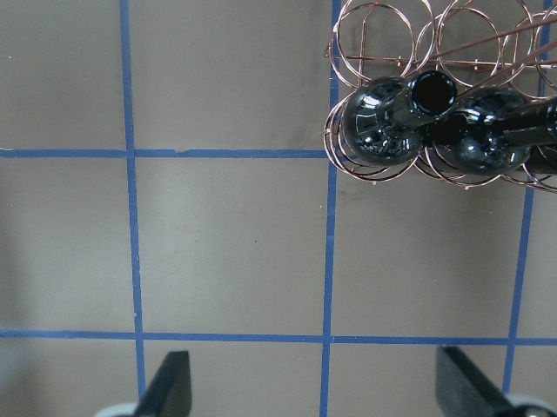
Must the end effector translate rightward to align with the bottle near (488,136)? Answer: Yes
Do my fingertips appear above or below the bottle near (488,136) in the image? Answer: Below
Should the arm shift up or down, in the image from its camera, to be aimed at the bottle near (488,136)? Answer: up
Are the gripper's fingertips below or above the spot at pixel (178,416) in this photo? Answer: Above
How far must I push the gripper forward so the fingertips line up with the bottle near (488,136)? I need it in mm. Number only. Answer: 147
